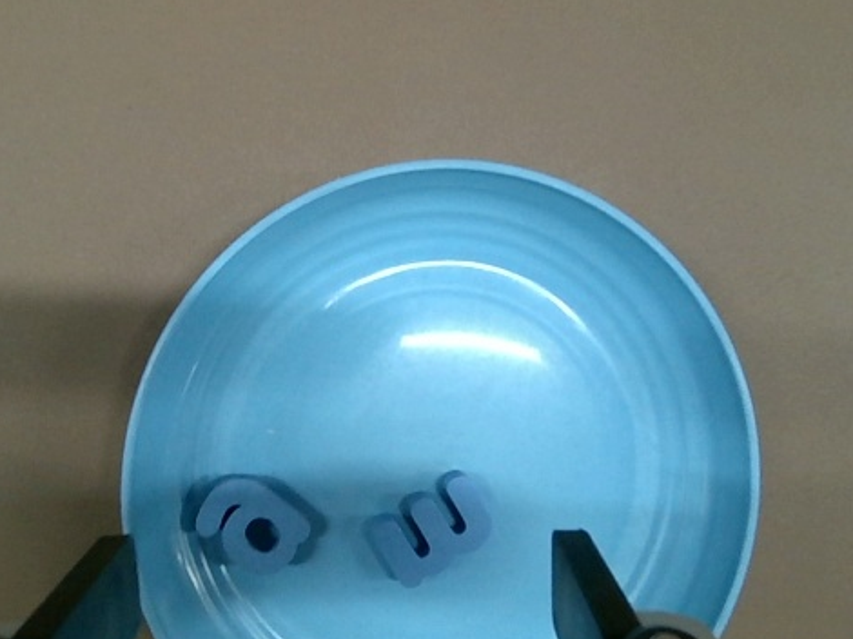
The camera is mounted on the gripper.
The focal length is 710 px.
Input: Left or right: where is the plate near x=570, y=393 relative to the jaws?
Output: Right
